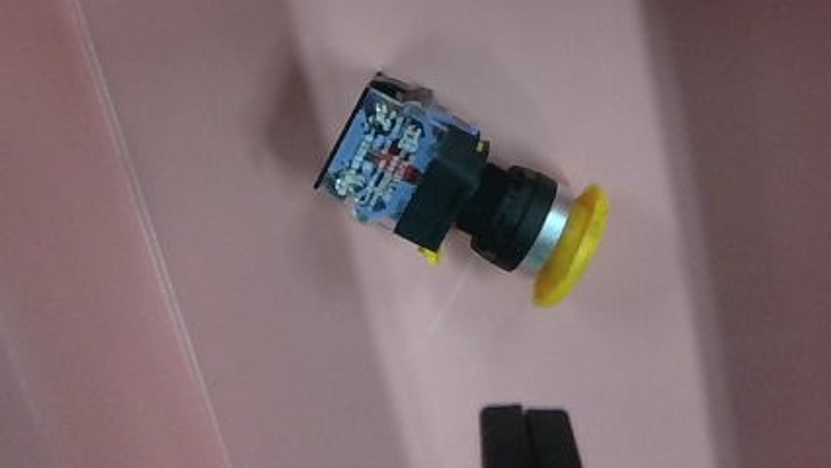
1. up or down, gripper frame, gripper line to the button at pixel (463, 197), how far
No need to be exact. Spell it out.
up: three centimetres
2. Along the approach direction, how far must the gripper still advance to reach the button at pixel (463, 197)? No need to be exact. Spell it out.
nine centimetres
3. In gripper-forward terms, how far away is the pink tray at pixel (123, 59) from the tips? No need to be exact. Spell it out.
eleven centimetres
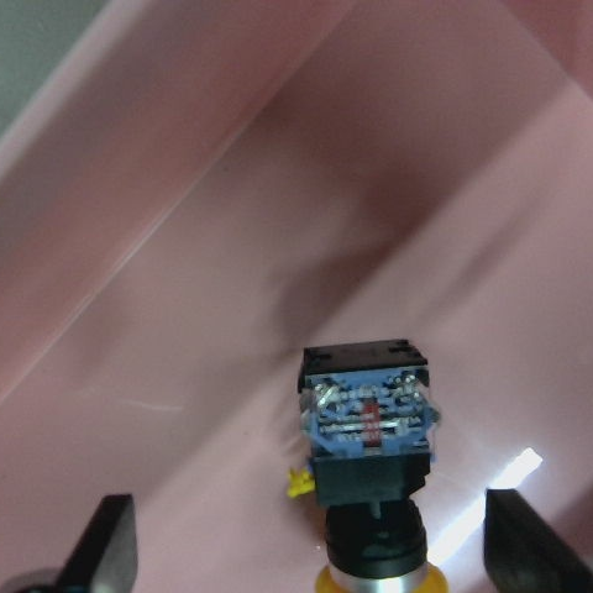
4. up or down, gripper frame, gripper line to the pink tray at pixel (114, 185), how far
No need to be exact. Spell it out.
up: eight centimetres
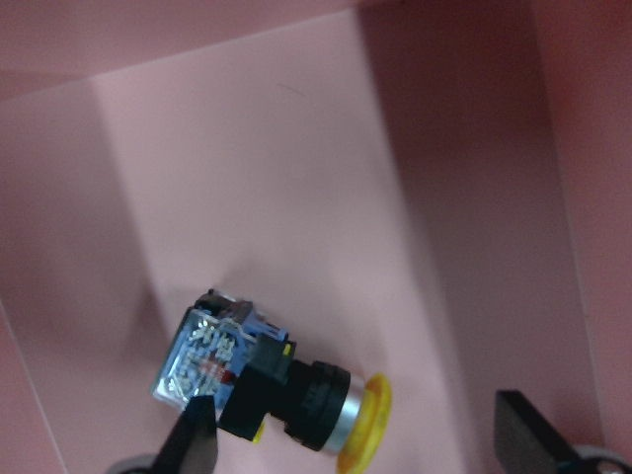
5. up or down, gripper frame, gripper line to the button at pixel (276, 386), how far
No need to be exact. Spell it out.
up: one centimetre
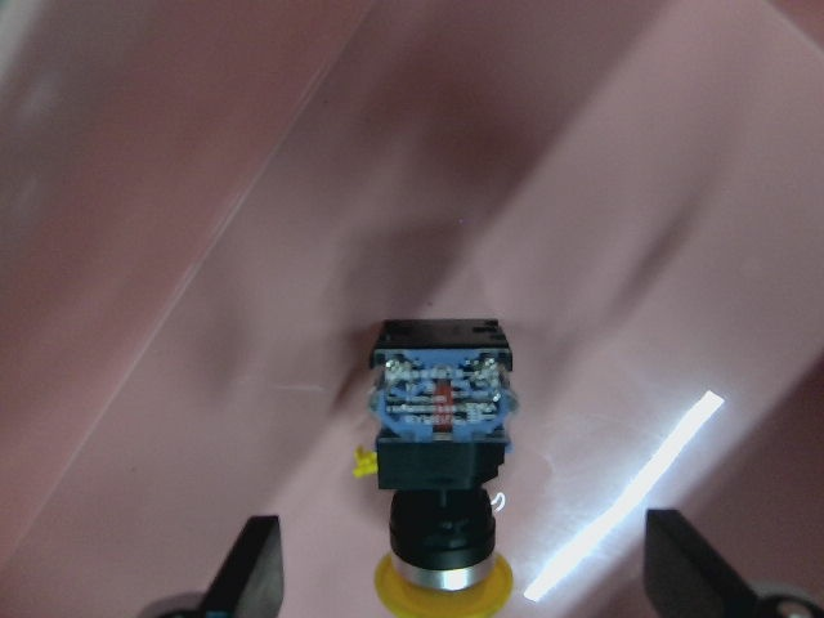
6. up or down, gripper frame, gripper line to the button at pixel (439, 437), how far
No need to be exact. Spell it out.
up: three centimetres
